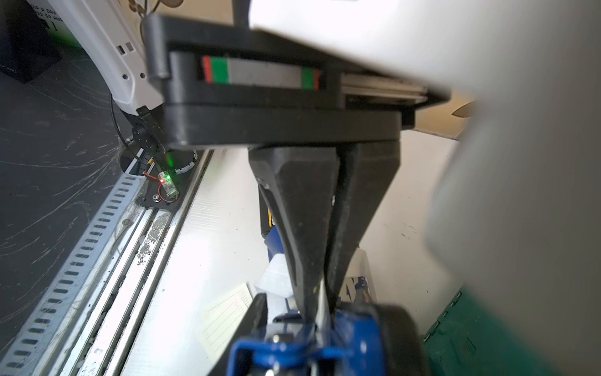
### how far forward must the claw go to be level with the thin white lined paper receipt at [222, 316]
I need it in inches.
For the fingertips to be even with the thin white lined paper receipt at [222, 316], the arm must advance 5.5in.

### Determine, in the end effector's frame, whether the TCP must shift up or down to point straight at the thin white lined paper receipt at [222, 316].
To aim directly at the thin white lined paper receipt at [222, 316], the end effector must shift, in its own frame, down.

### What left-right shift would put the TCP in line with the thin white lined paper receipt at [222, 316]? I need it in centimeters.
The side offset from the fingertips to the thin white lined paper receipt at [222, 316] works out to 12.9cm left.

